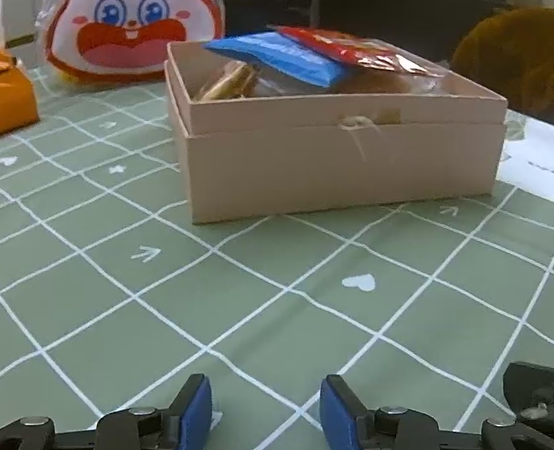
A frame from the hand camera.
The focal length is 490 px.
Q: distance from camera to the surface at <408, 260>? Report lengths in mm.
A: Estimated at 243 mm.
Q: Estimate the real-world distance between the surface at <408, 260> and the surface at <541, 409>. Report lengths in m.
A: roughly 0.124 m
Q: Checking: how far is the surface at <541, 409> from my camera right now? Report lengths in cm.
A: Maybe 12.5 cm.
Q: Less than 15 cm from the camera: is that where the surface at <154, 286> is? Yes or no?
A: No
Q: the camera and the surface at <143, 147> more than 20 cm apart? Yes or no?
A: Yes
